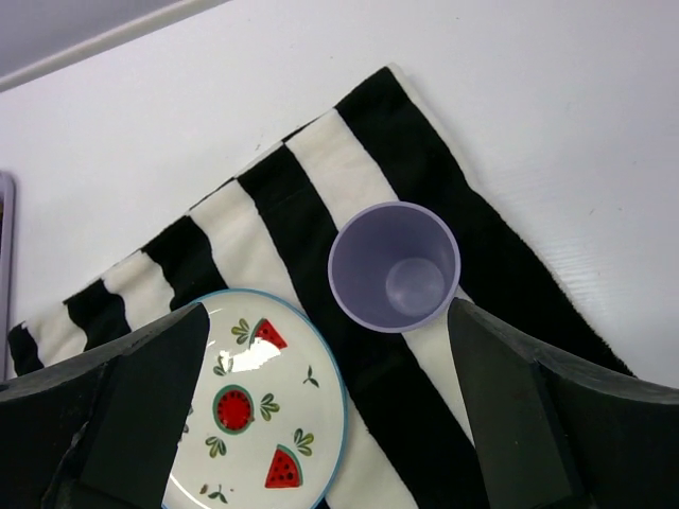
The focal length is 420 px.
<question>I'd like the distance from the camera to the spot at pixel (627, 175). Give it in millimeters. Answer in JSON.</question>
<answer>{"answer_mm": 314}</answer>
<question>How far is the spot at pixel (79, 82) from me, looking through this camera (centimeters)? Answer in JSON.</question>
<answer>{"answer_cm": 52.2}</answer>
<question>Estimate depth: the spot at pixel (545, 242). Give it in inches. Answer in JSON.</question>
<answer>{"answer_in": 12.7}</answer>
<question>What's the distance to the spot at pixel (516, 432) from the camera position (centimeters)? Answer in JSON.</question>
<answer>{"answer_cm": 9.3}</answer>
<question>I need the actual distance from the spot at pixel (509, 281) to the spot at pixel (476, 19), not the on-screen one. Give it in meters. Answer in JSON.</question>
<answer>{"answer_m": 0.244}</answer>
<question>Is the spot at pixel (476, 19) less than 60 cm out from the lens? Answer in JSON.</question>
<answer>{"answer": true}</answer>
